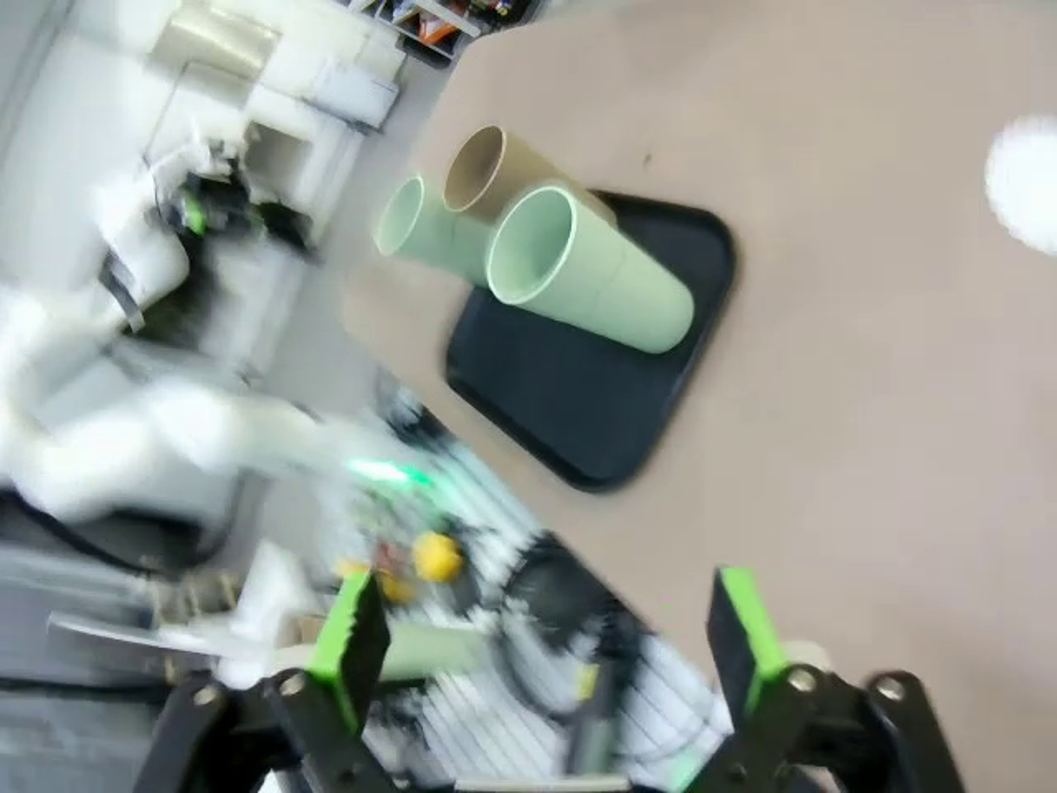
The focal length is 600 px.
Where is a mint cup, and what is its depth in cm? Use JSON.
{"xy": [564, 265], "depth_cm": 36.9}
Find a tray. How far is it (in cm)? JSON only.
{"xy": [585, 400], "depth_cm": 54.4}
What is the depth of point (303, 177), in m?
3.71
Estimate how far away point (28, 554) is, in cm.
281.4
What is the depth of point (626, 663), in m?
0.58
